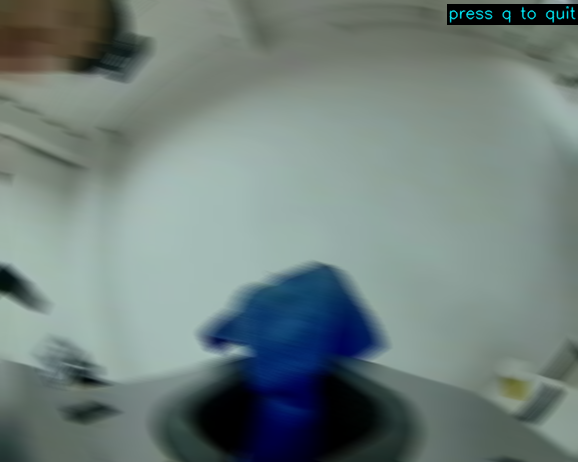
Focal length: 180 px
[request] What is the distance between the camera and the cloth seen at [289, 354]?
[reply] 0.067 m
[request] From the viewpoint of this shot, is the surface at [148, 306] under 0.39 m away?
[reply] No
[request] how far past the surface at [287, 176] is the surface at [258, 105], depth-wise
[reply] 0.178 m
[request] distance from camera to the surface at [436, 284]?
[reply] 0.742 m
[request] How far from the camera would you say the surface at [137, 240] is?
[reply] 1.107 m
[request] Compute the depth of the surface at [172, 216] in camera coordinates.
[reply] 1.086 m
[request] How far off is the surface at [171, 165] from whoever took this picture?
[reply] 1.199 m
